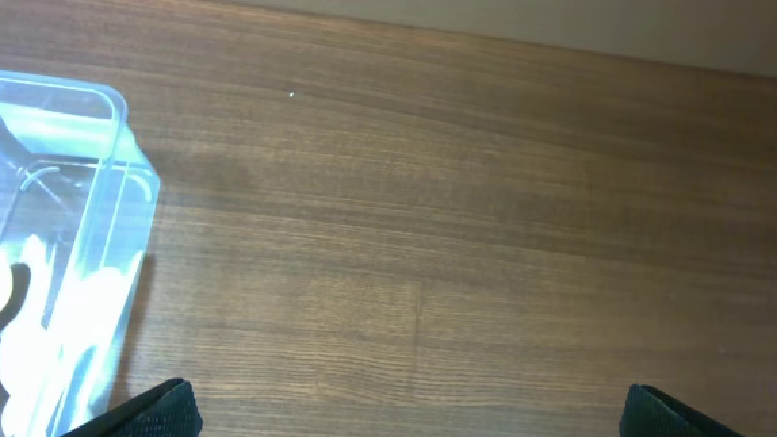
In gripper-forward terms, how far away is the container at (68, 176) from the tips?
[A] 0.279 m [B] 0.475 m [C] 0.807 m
[A]
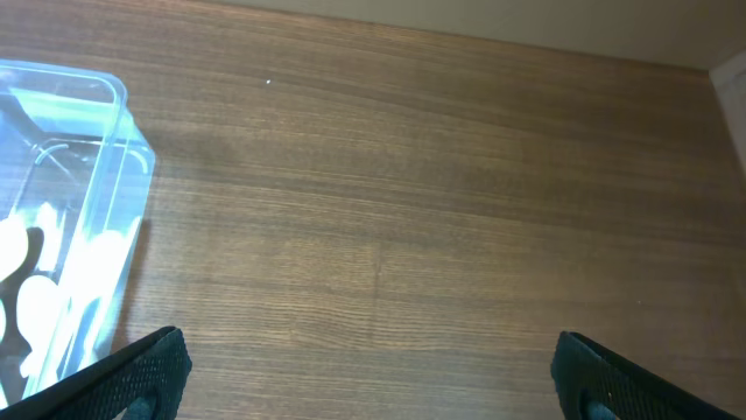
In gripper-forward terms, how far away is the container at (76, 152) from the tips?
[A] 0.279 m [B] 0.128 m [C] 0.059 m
[A]
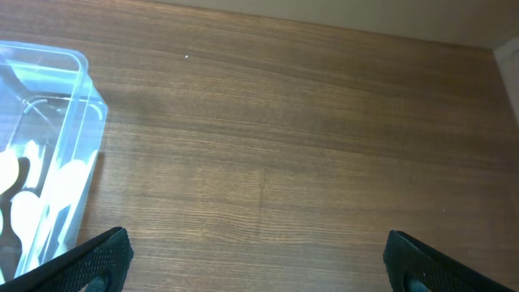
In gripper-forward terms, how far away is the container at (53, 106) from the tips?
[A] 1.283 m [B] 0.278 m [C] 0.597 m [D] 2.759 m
[B]
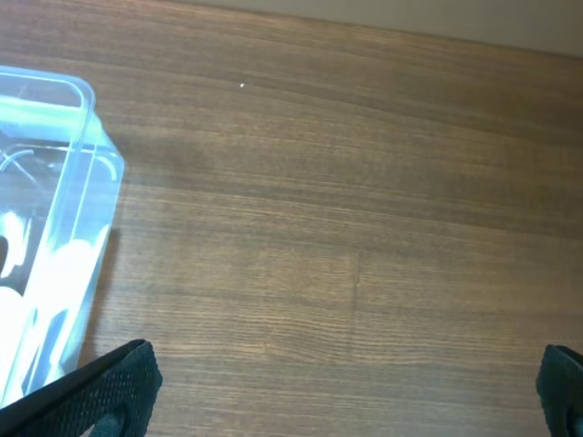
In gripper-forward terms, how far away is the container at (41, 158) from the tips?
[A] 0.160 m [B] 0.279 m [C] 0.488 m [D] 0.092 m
[B]
